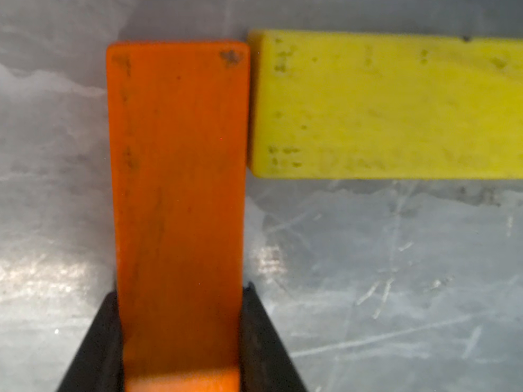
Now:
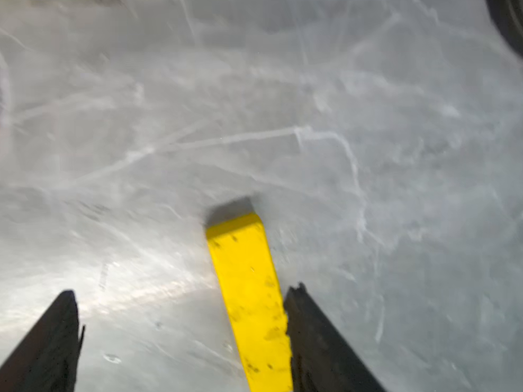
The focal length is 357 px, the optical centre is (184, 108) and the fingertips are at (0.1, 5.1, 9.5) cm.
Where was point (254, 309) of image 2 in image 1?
out of view
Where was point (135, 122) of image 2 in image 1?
[451, 380]
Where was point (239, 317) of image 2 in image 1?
out of view
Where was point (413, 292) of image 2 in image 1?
out of view
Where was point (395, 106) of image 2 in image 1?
out of view
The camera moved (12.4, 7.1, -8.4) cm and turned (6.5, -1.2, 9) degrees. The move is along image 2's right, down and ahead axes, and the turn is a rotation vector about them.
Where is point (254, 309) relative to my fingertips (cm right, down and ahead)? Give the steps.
In image 1: out of view, so can't triangulate
Depth ~ 18.7 cm
Right of the camera ~ 3.7 cm
Down from the camera ~ 9.9 cm
Offset = (right, down, depth) - fingertips = (3.7, 9.9, 18.7) - (0.1, 5.1, 9.5) = (3.6, 4.8, 9.2) cm
If I closed now, would that point be between the fingertips? no
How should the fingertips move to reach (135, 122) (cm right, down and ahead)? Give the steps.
In image 1: (451, 380)
Lens distortion: small
Corrected for the turn = (451, 380) rotated by (-6.5, 1.2, -9) degrees = (537, 403)
Parallax in x = 537 - 135 = 402 px
Pixels from centre = 537 - 184 = 353 px
Depth = (focal length * move right - pixels from centre * move ahead) / parallax = (357 * 12.4 - 353 * (-8.4)) / 402 = (4426.8 - (-2965.2)) / 402 = 7392 / 402 = 18.4 cm
Right of the camera = (x - centre x) * depth / focal length = (135 - 184) * 18.4 / 357 = -2.5 cm
Down from the camera = (y - centre y) * depth / focal length = (122 - 108) * 18.4 / 357 = 0.7 cm
Offset = (right, down, depth) - fingertips = (-2.5, 0.7, 18.4) - (0.1, 5.1, 9.5) = (-2.6, -4.4, 8.9) cm
If I closed now, would that point be between the fingertips? no
